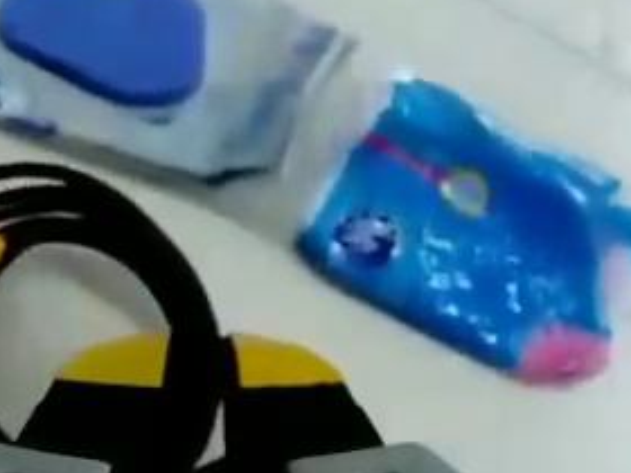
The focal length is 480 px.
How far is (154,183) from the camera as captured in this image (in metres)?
0.17

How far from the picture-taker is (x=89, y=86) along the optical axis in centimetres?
17.0

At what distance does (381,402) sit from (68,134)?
0.474 ft

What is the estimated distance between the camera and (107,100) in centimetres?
17.2

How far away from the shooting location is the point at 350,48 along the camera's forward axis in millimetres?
193

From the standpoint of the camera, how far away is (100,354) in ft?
0.30

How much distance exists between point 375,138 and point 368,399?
0.09m

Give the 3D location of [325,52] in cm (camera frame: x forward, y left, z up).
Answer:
(18.9, -0.6, 7.5)

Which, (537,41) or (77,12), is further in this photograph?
(537,41)

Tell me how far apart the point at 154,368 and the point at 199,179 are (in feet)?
0.27

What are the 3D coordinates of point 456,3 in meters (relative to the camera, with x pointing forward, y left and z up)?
(0.262, -0.094, 0.135)

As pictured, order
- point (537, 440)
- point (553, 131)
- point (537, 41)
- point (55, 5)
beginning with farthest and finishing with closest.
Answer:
1. point (537, 41)
2. point (553, 131)
3. point (55, 5)
4. point (537, 440)

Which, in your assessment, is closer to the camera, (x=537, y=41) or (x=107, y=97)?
(x=107, y=97)

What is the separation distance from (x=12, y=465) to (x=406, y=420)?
4.85 inches

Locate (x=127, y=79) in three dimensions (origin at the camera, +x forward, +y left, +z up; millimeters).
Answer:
(170, 73, 61)

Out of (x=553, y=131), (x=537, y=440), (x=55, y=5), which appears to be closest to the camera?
(x=537, y=440)

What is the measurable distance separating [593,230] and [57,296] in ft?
0.64

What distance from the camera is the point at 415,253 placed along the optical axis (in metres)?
0.16

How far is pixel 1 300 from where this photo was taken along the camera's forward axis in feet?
0.44

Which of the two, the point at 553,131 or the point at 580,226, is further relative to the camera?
the point at 553,131

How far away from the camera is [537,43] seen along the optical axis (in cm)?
26.2

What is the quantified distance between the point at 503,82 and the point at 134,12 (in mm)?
193

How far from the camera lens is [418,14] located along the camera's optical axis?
0.25m
